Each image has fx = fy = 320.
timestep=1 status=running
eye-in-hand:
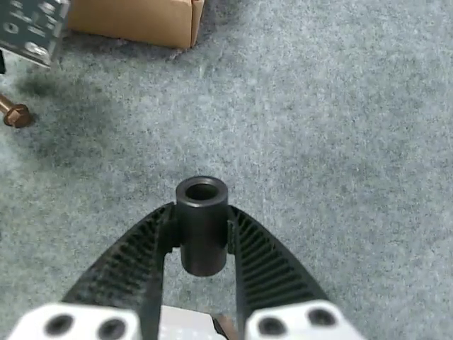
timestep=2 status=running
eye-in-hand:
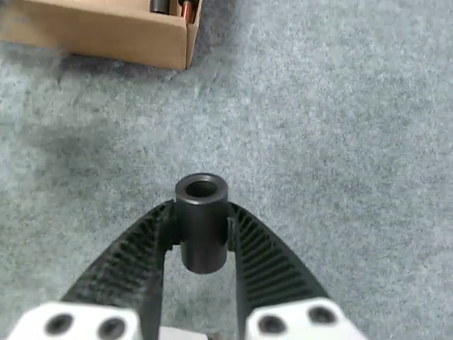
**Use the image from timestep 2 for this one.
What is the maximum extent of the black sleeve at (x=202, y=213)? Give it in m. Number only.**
0.042

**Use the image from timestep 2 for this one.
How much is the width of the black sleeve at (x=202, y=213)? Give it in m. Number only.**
0.018

